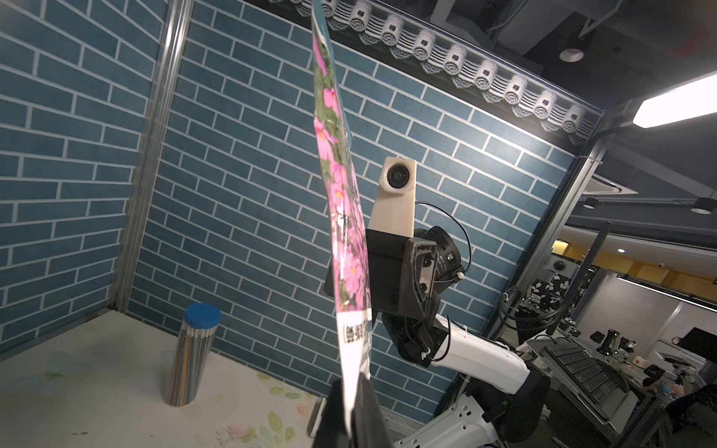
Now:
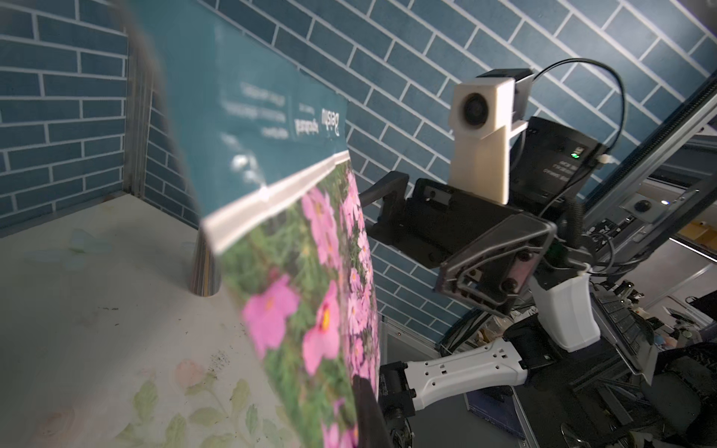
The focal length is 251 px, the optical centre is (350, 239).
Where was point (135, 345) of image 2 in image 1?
out of view
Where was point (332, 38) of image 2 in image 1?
[294, 169]
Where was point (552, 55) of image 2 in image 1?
[455, 168]
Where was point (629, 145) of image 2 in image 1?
[533, 220]
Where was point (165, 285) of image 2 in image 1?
[140, 400]
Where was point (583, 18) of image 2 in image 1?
[468, 145]
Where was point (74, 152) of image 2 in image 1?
[68, 280]
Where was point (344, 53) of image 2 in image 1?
[305, 178]
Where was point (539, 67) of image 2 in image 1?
[448, 176]
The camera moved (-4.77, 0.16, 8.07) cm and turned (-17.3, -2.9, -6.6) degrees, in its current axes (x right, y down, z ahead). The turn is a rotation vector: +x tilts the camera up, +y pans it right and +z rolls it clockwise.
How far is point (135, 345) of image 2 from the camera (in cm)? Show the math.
In image 1: out of view, so can't triangulate
Estimated depth ~ 41.9 cm
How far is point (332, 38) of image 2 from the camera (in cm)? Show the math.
In image 1: (294, 169)
Lens distortion: small, but non-square pixels can throw off triangulation
Estimated depth ~ 49.3 cm
